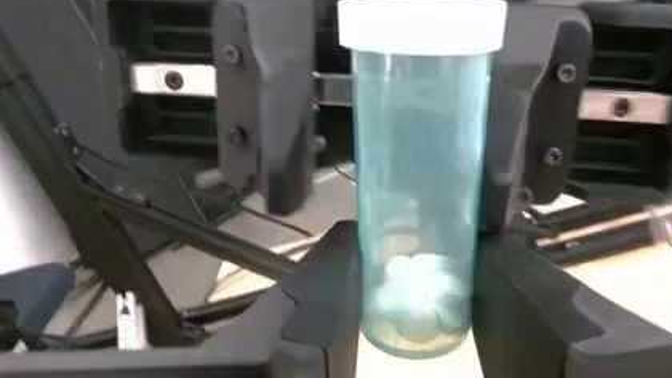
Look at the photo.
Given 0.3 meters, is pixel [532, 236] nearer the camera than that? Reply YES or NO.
NO
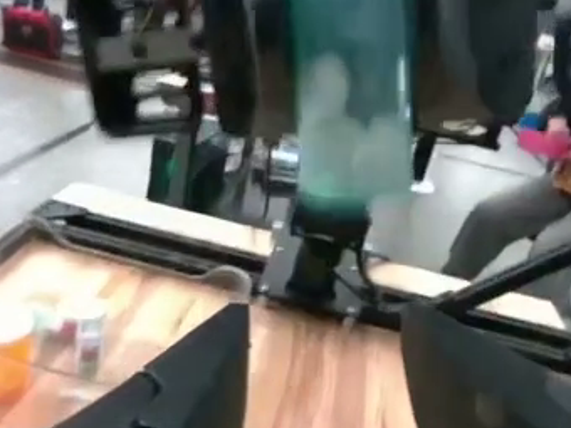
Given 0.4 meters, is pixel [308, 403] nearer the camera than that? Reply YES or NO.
NO
